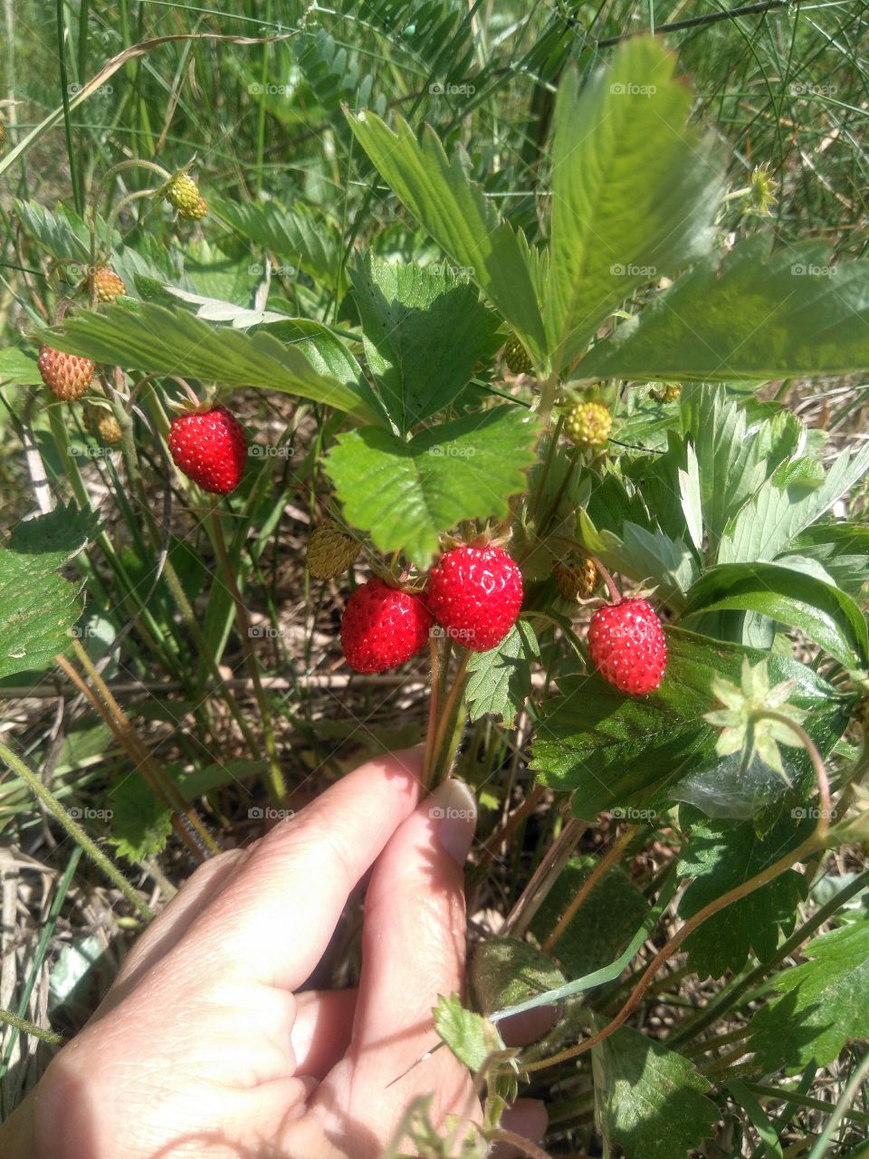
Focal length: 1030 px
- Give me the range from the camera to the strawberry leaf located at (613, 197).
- 13.7 centimetres
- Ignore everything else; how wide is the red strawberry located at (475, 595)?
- 1.5 centimetres
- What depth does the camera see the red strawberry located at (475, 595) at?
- 15.9 centimetres
